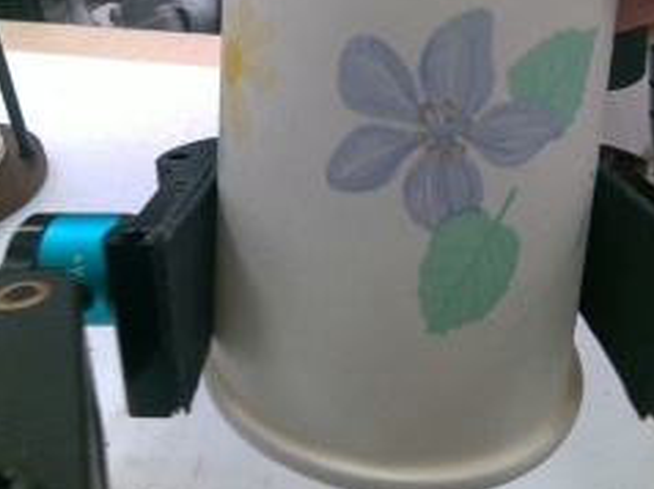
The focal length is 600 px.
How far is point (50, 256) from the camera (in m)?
0.081
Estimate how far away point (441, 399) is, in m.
0.079
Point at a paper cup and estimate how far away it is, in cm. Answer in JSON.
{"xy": [419, 23], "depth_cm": 6.7}
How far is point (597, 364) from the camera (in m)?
0.230
